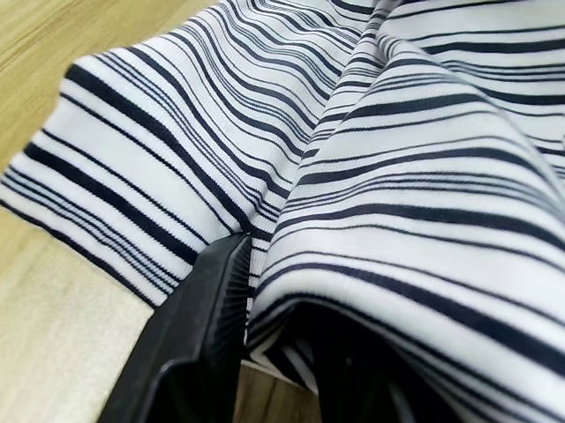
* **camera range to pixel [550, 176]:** 62 mm
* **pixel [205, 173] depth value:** 93 mm
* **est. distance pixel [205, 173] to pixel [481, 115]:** 83 mm
